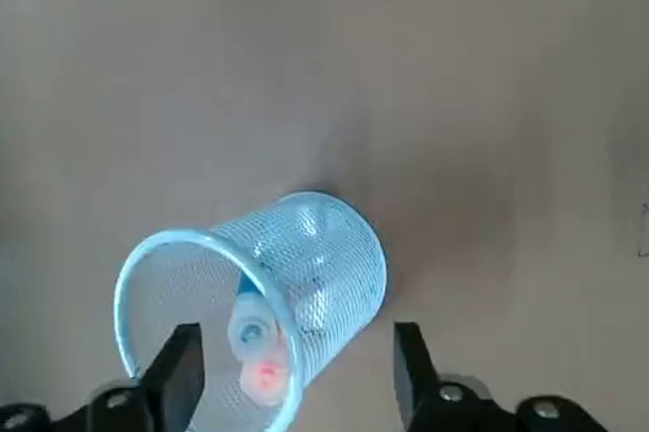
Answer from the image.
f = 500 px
Prompt: how far till the fingertips are even with the blue pen at [249, 331]
In cm, please.
Response: 3.1

Prompt: Sideways move to line up with the blue pen at [249, 331], please. In cm, please. Count right as positive.
Response: -2.1

Prompt: Along the gripper's axis, how far is the orange pencil at [261, 378] ahead of the jaws, in cm?
Response: 3.1

Prompt: You're trying to reach the orange pencil at [261, 378]. Move left or right?
Response: left

Prompt: In the wrist cam, what up/down offset separates the end effector's pointing axis from the orange pencil at [261, 378], in cm? Count down as positive.
Response: 3.1

